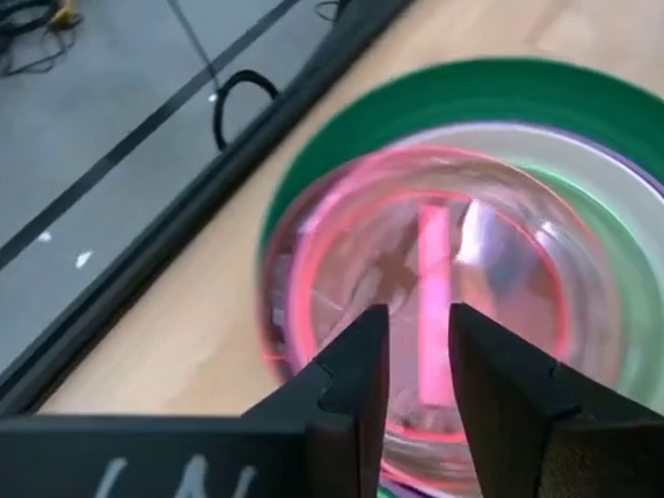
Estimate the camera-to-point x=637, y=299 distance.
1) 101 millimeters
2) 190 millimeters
2
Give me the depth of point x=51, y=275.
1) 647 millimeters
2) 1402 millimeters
2
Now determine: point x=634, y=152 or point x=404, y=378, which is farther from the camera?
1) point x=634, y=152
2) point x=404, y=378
1
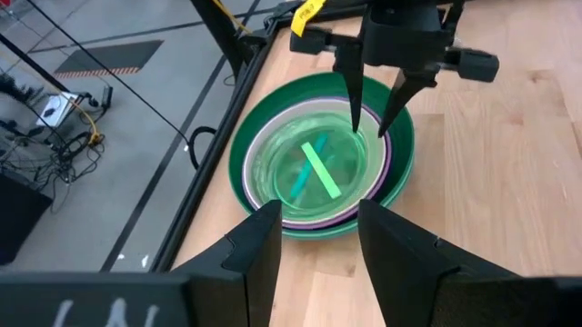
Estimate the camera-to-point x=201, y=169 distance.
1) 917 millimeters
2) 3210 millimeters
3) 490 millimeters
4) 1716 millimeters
3
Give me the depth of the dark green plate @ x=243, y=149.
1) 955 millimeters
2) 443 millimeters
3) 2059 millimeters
2
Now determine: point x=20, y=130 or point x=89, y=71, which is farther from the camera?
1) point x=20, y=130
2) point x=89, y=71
2
